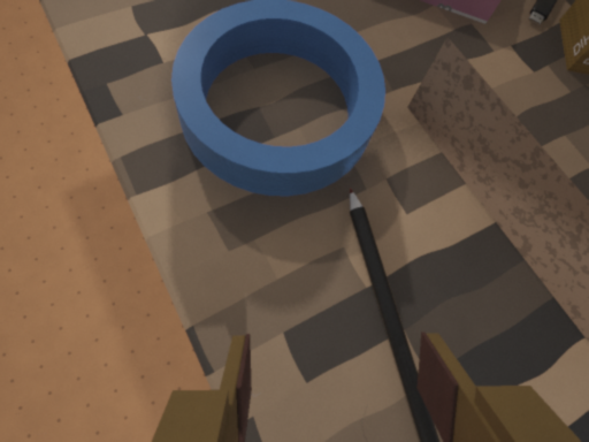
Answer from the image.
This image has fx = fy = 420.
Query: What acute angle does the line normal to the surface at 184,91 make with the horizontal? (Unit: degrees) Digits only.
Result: 90
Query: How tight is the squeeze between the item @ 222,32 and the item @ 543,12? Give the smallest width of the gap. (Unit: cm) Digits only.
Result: 12.5
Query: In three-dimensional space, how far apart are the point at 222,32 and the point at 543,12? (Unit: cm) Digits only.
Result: 20.5
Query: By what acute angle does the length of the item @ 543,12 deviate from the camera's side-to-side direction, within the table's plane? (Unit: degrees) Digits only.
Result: 56
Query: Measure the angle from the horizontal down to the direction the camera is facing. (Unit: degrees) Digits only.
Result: 67
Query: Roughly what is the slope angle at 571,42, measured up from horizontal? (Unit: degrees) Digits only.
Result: 90
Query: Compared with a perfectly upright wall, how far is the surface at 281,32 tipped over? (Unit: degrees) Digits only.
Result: 0
